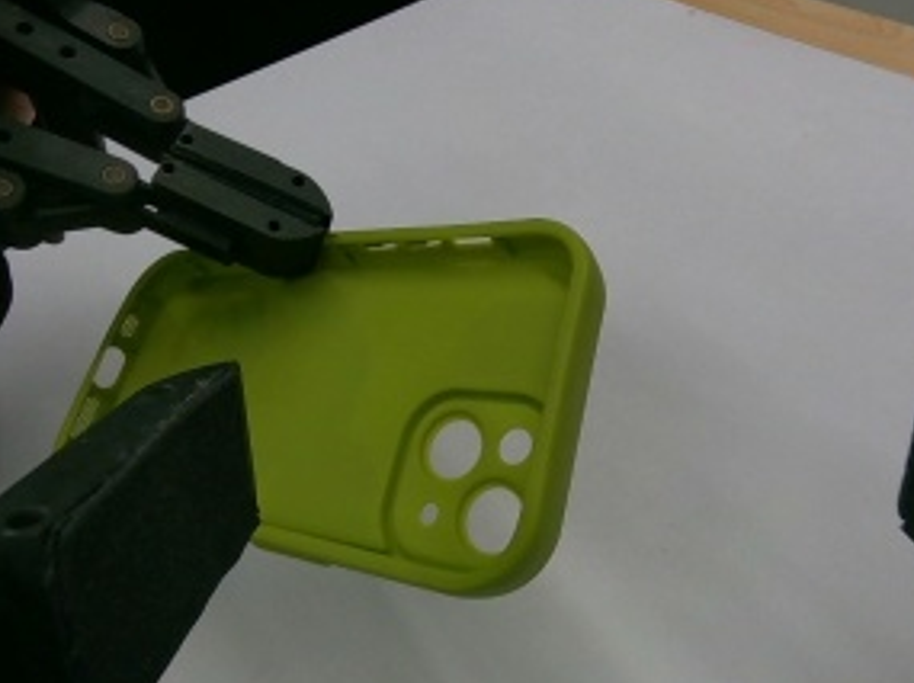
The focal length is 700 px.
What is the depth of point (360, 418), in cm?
15.8
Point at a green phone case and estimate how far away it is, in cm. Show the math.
Pixel: (412, 354)
Opposite edges: (296, 555), (361, 231)
Size in pixels = sqrt((361 - 296)**2 + (555 - 231)**2) = 330 px
Real size ~ 7.8 cm
Distance from the camera = focal length * real size / size in pixels = 700 * 7.8 / 330 = 16.5 cm
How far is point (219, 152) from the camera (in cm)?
17.0
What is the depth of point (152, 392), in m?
0.082
